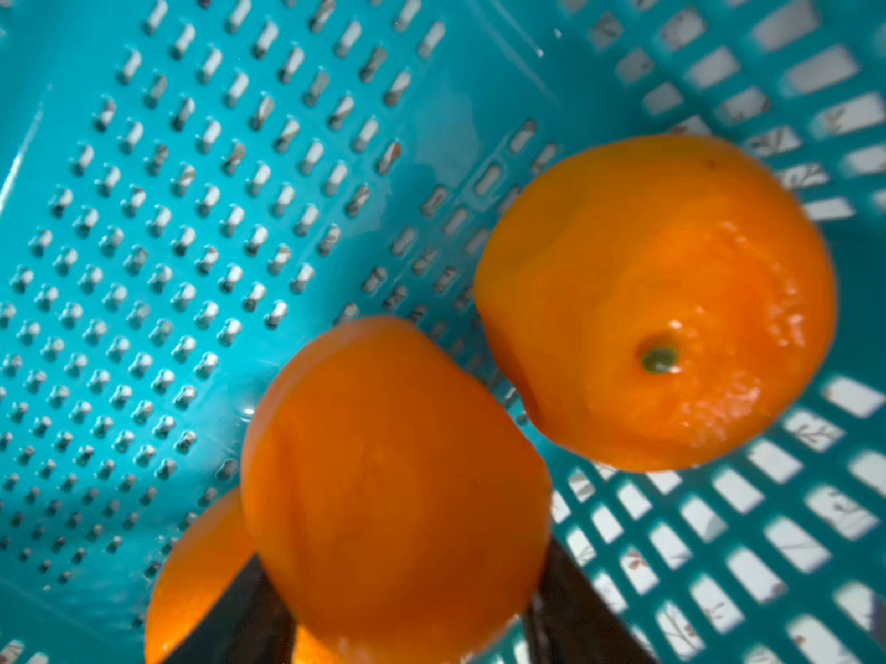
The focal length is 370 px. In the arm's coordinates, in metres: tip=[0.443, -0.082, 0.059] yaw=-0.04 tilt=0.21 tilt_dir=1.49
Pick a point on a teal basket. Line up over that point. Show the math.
Teal basket: pixel (190, 181)
Where the gripper would land: (417, 440)
Gap right in the picture: about -0.071 m
Gap up in the picture: about 0.083 m
Picture right, in the arm's axes = (cos(yaw), sin(yaw)) = (cos(-0.04), sin(-0.04)) = (0.999, -0.040)
Picture up, in the arm's axes = (-sin(yaw), cos(yaw)) = (0.040, 0.999)
Move = gap right * picture right + gap up * picture up = -0.071 * (0.999, -0.040) + 0.083 * (0.040, 0.999) = (-0.068, 0.086) m
New position = tip + move = (0.443, -0.082) + (-0.068, 0.086) = (0.375, 0.004) m
Distance to move = sqrt((-0.068)^2 + 0.086^2) = 0.110 m
Already lined up (within 0.02 m)? 0.110 >= 0.02, so no
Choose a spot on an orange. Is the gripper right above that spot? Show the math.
Orange: pixel (659, 300)
Where the gripper would land: (417, 440)
Gap right in the picture: about 0.042 m
Gap up in the picture: about 0.061 m
Picture right, in the arm's axes = (cos(yaw), sin(yaw)) = (cos(-0.04), sin(-0.04)) = (0.999, -0.040)
Picture up, in the arm's axes = (-sin(yaw), cos(yaw)) = (0.040, 0.999)
Move = gap right * picture right + gap up * picture up = 0.042 * (0.999, -0.040) + 0.061 * (0.040, 0.999) = (0.044, 0.059) m
New position = tip + move = (0.443, -0.082) + (0.044, 0.059) = (0.487, -0.023) m
Distance to move = sqrt(0.044^2 + 0.059^2) = 0.074 m
Lined up (within 0.02 m)? 0.074 >= 0.02, so no
